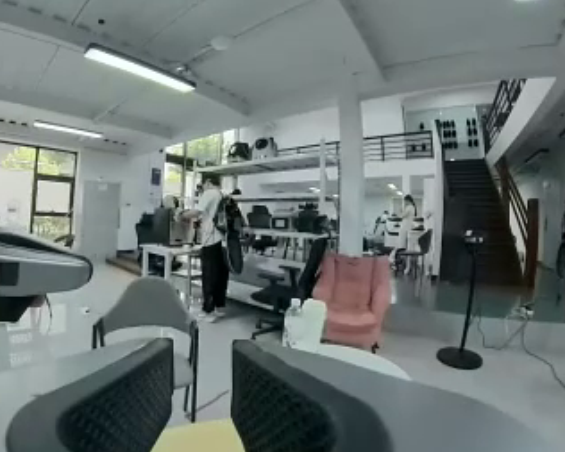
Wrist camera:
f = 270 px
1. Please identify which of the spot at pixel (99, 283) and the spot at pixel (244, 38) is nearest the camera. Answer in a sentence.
Between the spot at pixel (99, 283) and the spot at pixel (244, 38), the one closer to the camera is the spot at pixel (244, 38).
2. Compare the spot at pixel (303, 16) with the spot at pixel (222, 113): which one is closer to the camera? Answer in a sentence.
Of the two, the spot at pixel (303, 16) and the spot at pixel (222, 113), the one nearest the camera is the spot at pixel (303, 16).
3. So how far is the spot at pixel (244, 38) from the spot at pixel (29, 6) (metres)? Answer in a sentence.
Taking depth into account, the spot at pixel (244, 38) and the spot at pixel (29, 6) are 2.02 m apart.
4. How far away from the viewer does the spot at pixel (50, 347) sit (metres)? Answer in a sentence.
The estimated depth of the spot at pixel (50, 347) from the camera is 1.71 m.
